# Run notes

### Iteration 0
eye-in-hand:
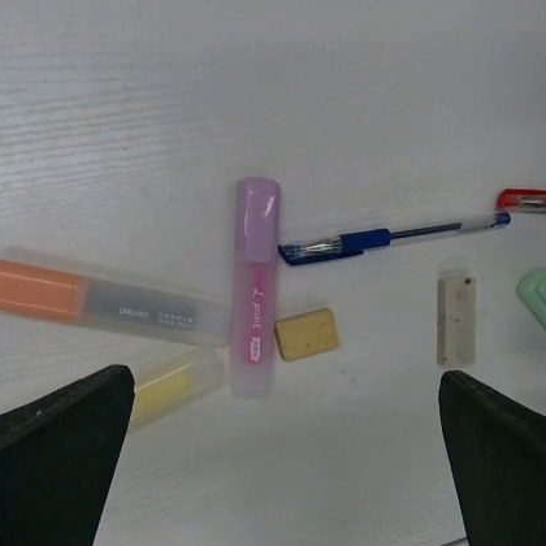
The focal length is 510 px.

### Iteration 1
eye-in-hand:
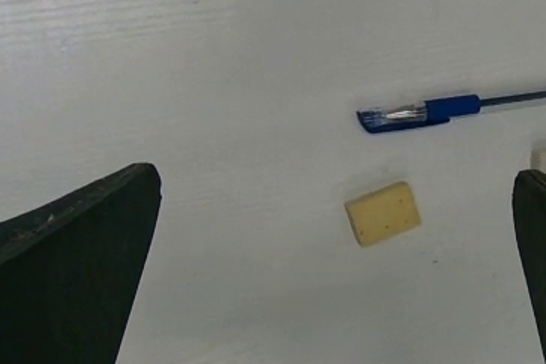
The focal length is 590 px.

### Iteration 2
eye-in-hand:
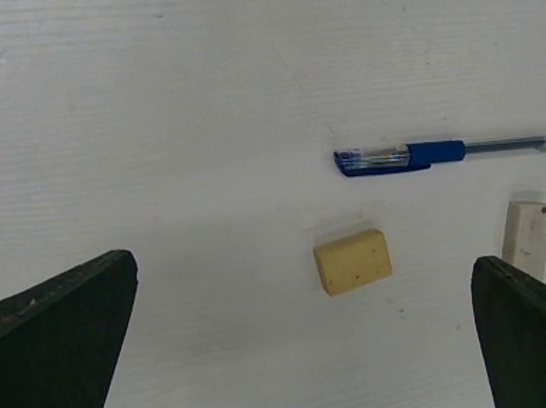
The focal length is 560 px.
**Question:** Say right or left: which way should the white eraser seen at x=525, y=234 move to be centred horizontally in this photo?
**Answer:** left

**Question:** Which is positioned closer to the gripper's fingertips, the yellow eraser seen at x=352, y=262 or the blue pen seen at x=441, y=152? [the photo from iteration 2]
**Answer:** yellow eraser

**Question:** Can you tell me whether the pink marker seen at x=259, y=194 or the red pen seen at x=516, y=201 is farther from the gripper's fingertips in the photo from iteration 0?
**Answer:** red pen

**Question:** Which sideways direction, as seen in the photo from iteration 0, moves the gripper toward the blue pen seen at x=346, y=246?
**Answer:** right

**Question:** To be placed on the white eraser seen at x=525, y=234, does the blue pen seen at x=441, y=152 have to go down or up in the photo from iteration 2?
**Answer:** down

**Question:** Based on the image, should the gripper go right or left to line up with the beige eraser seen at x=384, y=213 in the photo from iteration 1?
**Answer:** right

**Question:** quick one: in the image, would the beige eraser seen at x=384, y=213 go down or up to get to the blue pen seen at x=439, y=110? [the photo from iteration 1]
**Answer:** up

